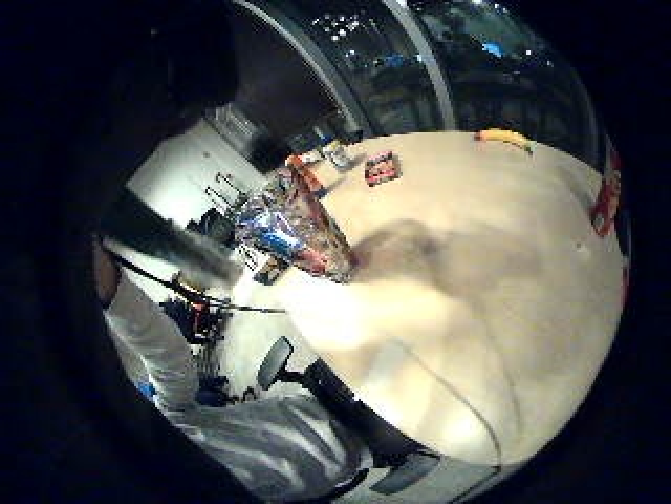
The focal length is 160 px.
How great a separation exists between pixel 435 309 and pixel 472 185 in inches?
10.27

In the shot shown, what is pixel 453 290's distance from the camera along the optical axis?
19.7 cm

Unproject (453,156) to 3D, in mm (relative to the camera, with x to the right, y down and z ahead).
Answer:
(299, -190, 339)

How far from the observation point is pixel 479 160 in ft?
0.945

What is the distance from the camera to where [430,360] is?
0.518 feet

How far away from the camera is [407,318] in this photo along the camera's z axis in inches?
8.32

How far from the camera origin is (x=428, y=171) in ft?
1.175

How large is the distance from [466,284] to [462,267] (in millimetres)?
28

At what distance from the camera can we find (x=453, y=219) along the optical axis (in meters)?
0.258

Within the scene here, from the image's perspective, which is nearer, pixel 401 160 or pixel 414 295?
pixel 414 295

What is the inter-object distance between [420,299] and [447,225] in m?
0.141

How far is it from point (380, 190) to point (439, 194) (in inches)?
5.97

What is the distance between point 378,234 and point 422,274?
0.411ft

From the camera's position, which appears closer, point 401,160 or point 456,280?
point 456,280

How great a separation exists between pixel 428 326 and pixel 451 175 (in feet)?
1.046

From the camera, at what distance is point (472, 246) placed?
0.213m

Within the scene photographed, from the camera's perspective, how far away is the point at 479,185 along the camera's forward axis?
260mm

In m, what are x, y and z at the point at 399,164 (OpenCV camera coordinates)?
(0.176, -0.188, 0.434)

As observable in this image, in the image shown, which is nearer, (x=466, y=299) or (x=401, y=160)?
(x=466, y=299)

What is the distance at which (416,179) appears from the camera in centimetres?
36.6

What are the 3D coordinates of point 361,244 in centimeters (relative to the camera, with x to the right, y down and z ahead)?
(4.9, 3.2, 34.1)
